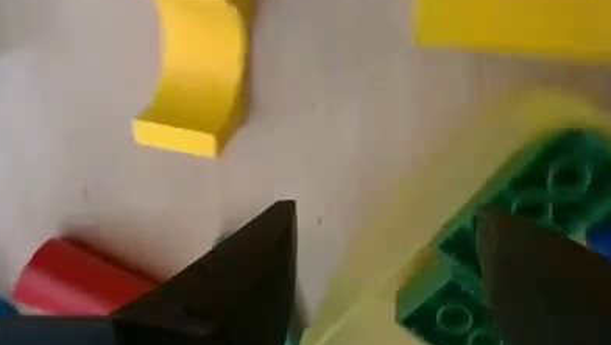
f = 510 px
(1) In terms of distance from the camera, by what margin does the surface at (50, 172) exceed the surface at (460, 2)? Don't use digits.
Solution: three inches
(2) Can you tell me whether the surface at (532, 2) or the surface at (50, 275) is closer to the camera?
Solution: the surface at (532, 2)
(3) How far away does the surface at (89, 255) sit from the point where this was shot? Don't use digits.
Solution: nine inches
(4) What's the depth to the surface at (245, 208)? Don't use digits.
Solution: eight inches
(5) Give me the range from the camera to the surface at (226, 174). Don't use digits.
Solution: eight inches
